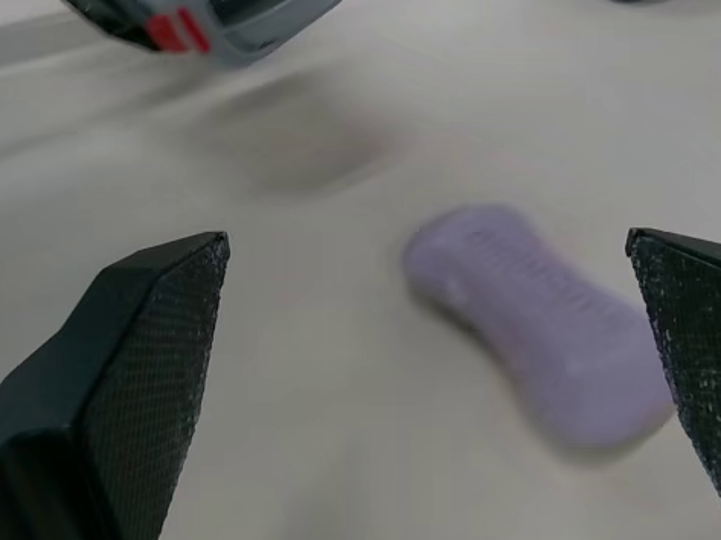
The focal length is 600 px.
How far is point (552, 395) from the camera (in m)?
0.172
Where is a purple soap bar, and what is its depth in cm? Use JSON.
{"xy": [578, 353], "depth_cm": 17.2}
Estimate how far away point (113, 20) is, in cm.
26.1
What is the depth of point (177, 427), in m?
0.077
